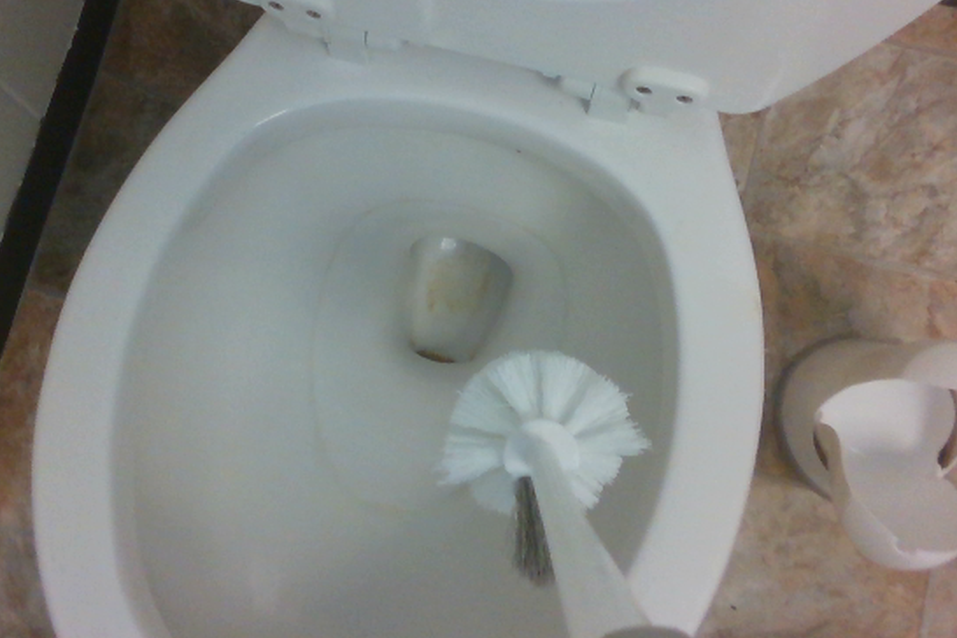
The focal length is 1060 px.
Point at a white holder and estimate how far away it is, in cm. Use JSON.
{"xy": [868, 407], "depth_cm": 76.8}
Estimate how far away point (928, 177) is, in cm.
89.2
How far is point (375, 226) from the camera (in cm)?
71.2
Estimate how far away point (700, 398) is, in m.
0.515
